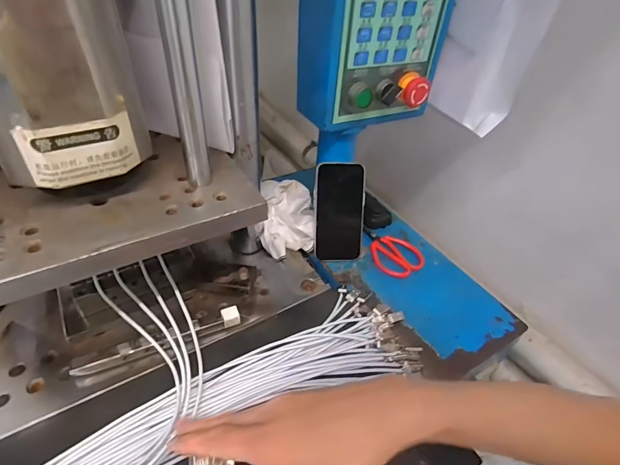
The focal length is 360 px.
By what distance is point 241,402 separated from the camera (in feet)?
1.255

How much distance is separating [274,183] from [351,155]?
0.150 meters

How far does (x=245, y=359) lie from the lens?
0.424 m

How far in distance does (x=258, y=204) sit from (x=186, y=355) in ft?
0.592

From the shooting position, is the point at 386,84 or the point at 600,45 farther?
the point at 600,45

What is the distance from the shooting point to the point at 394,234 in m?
0.615

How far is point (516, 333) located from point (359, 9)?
0.447 metres

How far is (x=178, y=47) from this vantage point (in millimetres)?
296

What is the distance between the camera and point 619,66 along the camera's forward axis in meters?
0.558

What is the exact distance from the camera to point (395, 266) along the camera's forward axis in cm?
55.3

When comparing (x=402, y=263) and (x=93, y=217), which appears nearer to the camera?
(x=93, y=217)

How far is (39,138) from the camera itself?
0.279m

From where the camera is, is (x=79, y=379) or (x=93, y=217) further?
(x=79, y=379)

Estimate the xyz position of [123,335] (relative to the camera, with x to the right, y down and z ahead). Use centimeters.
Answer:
(-22.5, 12.5, 44.4)

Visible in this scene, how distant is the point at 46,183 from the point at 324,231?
13.46 inches

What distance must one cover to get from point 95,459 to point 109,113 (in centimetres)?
31.1

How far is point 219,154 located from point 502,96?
1.146ft

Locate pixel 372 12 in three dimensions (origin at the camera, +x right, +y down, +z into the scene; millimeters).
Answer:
(70, -246, 406)

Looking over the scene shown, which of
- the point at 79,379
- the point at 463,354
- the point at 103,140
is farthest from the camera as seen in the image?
the point at 463,354

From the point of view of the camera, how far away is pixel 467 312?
1.665ft

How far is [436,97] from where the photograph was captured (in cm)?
52.3

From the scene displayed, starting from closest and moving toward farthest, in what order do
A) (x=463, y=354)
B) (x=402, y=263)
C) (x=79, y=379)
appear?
1. (x=79, y=379)
2. (x=463, y=354)
3. (x=402, y=263)

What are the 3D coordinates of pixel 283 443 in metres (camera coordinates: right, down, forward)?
(-0.017, 0.142, 0.246)
